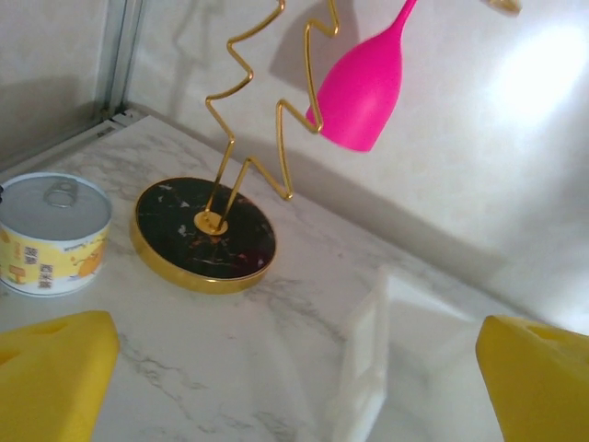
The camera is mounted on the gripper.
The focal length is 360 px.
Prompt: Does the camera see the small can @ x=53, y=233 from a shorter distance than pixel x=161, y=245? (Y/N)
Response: Y.

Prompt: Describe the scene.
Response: A white, marble-patterned surface holds a yellow and white can with a pull tab and a gold zigzag wire stand on a round black base. A bright pink cup-shaped object hangs near the stand, and a white open container sits to the right. Two yellow gripper fingers show at the lower edges.

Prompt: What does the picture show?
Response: A gripper's view of a marble-patterned surface with a can, a gold wire stand, a hanging pink object and a white container.

